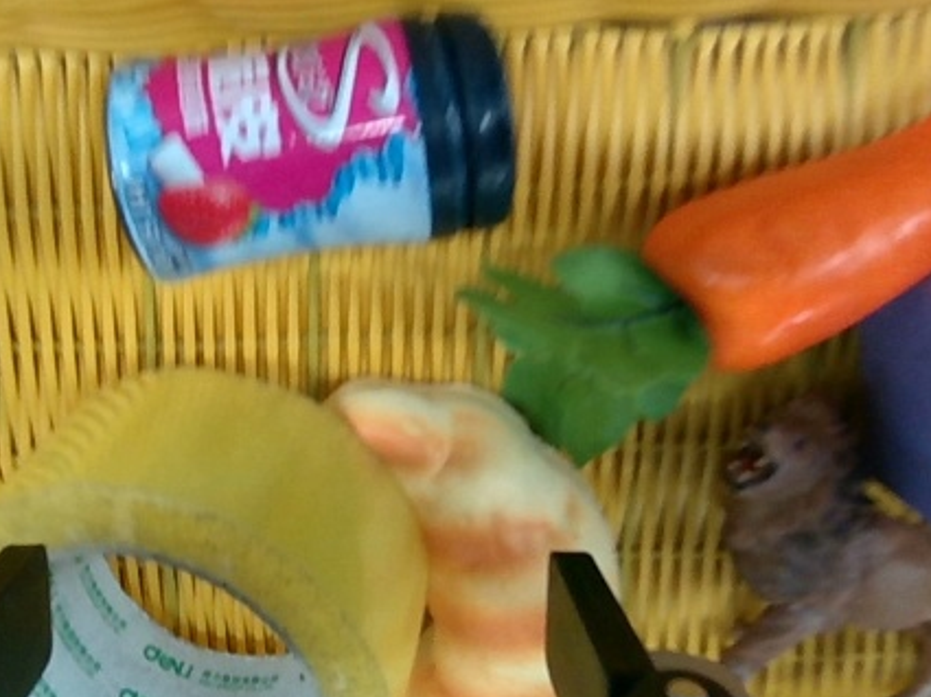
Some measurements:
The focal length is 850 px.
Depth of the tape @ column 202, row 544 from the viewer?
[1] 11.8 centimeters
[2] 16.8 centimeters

[2] 16.8 centimeters

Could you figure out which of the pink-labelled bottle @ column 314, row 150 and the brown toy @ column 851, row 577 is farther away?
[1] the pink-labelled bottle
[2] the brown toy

[2] the brown toy

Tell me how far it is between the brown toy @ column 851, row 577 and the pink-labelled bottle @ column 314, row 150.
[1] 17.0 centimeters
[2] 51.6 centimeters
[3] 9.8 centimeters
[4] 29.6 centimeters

[1] 17.0 centimeters

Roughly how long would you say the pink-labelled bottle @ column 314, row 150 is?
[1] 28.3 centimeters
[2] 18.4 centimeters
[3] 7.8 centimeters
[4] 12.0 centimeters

[3] 7.8 centimeters

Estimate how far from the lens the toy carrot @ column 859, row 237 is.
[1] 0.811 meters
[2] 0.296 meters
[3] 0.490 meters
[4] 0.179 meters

[4] 0.179 meters

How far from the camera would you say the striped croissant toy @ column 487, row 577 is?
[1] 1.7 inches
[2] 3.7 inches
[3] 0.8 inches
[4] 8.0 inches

[4] 8.0 inches

